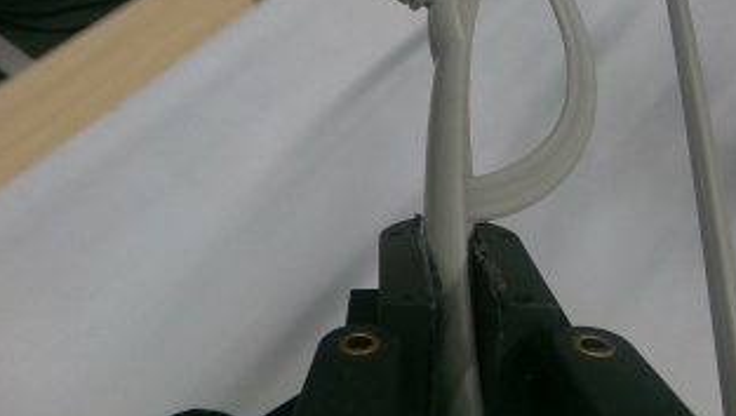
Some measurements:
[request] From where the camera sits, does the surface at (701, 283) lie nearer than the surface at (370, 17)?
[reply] Yes.
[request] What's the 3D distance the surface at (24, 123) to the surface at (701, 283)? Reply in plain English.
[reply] 399 millimeters
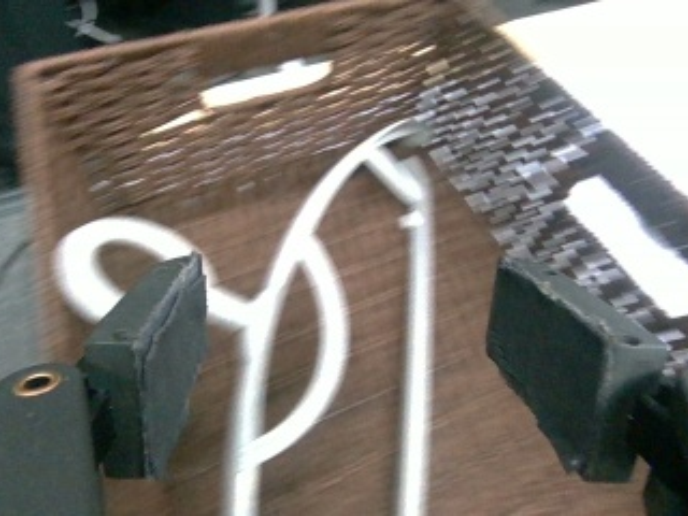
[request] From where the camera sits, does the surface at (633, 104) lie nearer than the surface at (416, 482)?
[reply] No.
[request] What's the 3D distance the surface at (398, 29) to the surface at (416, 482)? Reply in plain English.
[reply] 274 millimeters
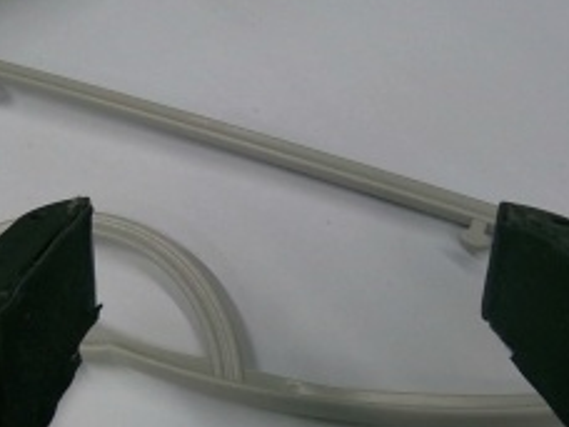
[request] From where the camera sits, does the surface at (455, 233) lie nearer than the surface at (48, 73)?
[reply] Yes.
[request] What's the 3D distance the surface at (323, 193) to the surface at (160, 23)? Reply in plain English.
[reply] 140 millimeters
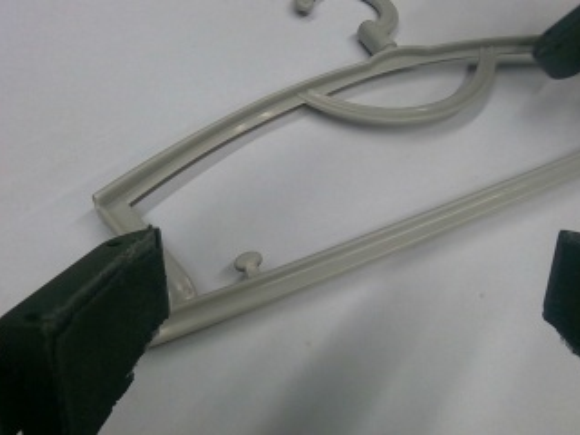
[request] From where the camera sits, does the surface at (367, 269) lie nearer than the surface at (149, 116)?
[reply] Yes.
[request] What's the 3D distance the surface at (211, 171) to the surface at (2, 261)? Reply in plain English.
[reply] 85 millimeters
